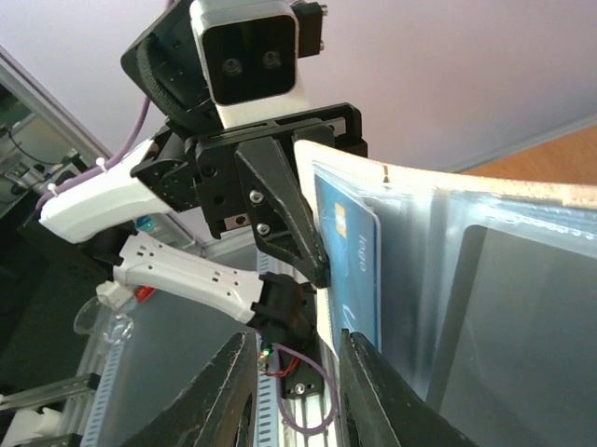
Q: distance camera the bright blue credit card seen at <350, 252>
Give it in inches. No need to be exact.
A: about 5 in
Q: distance camera the dark card seen at <522, 318>
Give it in inches. No need to be exact.
A: about 3 in
Q: distance camera the spot at pixel <222, 356>
Give it in inches. No need to be exact.
A: about 3 in
Q: distance camera the spot at pixel <386, 73>
Give it in inches. No need to be exact.
A: about 25 in
Q: distance camera the spot at pixel <423, 131>
Give it in inches. No need to be exact.
A: about 28 in
